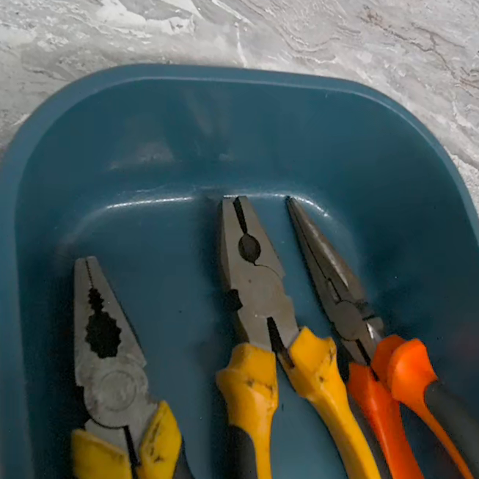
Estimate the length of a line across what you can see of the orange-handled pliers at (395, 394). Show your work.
Physical span ≈ 3.2 cm
Edges: (361, 410), (435, 377)
Span in pixels = √((435 - 361)² + (410 - 377)²) = 81 px
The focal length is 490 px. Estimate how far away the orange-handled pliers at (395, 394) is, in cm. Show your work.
Distance from the camera = focal length · physical span / span in pixels = 490 · 3.2 / 81 = 19.4 cm
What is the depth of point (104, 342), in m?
0.16
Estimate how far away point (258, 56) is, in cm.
25.7
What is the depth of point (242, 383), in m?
0.17
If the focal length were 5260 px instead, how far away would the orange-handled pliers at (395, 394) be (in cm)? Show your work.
Distance from the camera = focal length · physical span / span in pixels = 5260 · 3.2 / 81 = 207.8 cm
